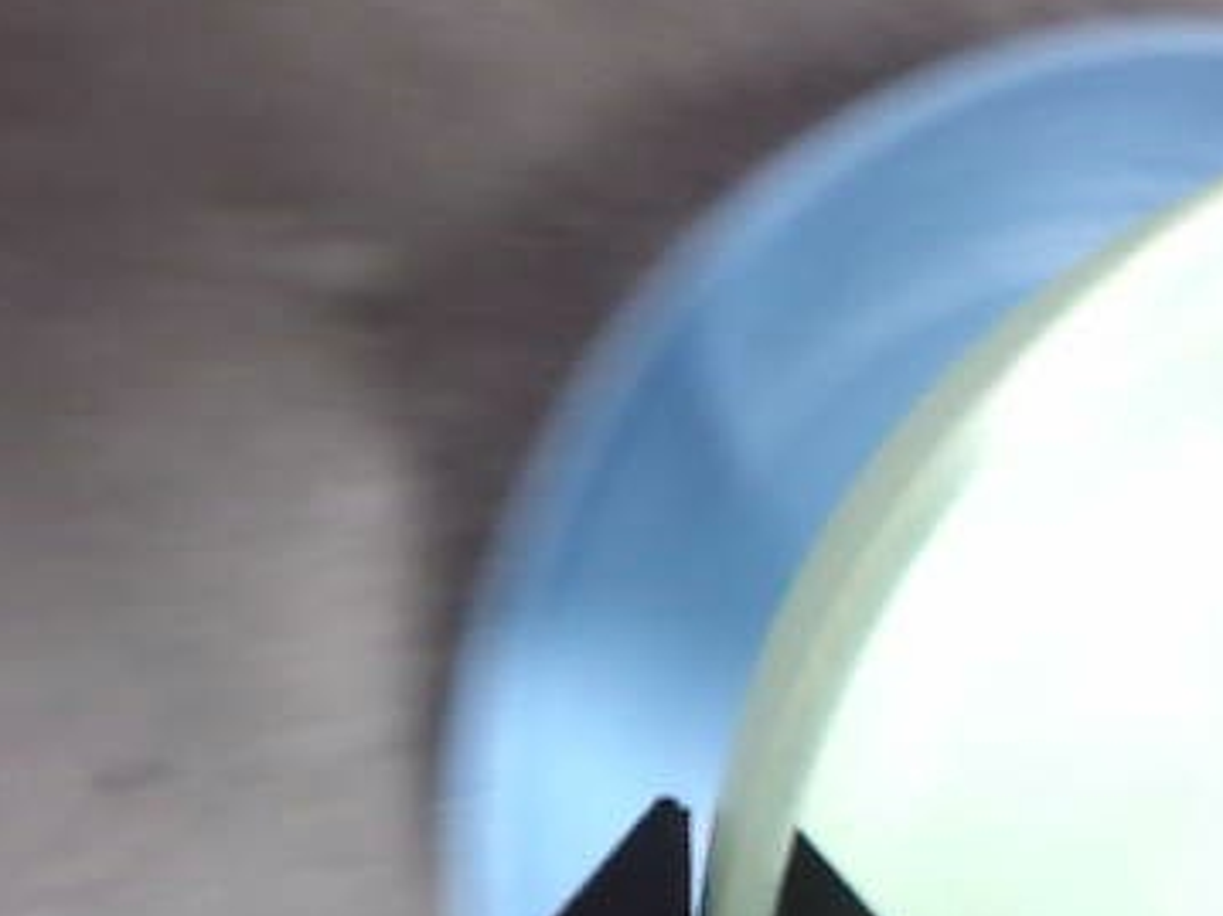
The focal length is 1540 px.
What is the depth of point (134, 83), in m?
0.194
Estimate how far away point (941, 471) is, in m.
0.103
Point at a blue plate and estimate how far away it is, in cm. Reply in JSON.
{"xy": [785, 335], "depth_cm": 20.8}
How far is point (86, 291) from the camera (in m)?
0.193
